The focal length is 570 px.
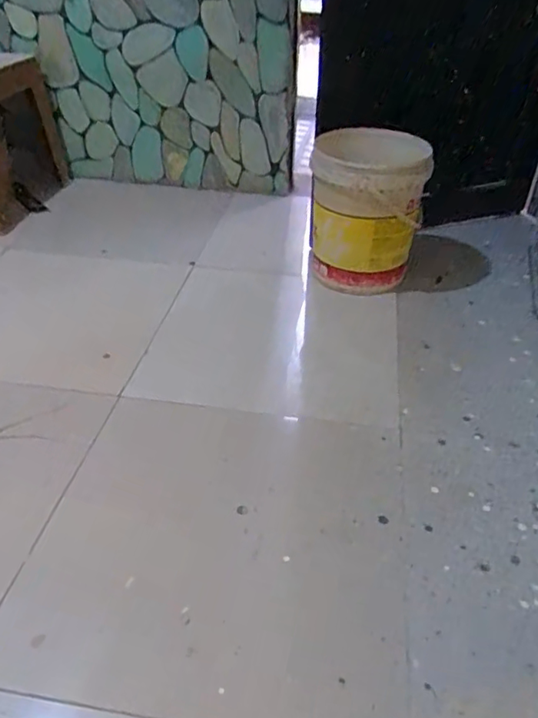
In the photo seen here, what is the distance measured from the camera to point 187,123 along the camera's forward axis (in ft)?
6.534

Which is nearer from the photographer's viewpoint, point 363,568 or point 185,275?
point 363,568

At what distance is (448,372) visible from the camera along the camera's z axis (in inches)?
54.61

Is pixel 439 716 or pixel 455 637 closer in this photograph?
pixel 439 716

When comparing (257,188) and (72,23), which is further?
(257,188)

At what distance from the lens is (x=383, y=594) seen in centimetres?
87.7

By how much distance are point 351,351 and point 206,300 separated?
0.512 metres

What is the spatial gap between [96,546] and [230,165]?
1.515 meters

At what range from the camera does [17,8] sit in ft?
5.991

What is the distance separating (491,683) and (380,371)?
0.815 meters

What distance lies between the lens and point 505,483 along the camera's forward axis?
107.6cm

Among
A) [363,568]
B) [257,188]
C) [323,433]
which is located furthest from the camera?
[257,188]

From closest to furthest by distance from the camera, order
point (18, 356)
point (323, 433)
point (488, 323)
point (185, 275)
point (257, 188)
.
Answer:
point (323, 433)
point (488, 323)
point (185, 275)
point (18, 356)
point (257, 188)

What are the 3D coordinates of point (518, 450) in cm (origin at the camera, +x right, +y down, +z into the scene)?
(50.3, 18.4, 115.5)

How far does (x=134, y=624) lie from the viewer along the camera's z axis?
86.1 centimetres

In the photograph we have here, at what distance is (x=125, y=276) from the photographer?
1.828m

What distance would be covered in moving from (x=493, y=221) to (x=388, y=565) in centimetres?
151.2

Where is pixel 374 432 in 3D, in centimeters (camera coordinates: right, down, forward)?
(21.6, 15.0, 117.1)

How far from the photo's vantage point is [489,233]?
2.036m

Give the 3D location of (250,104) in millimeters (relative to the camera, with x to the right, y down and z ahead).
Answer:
(-63, -887, 1999)

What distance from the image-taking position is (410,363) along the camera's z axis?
1.451m

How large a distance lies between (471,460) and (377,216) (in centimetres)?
68.4

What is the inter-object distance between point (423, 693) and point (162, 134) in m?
1.837
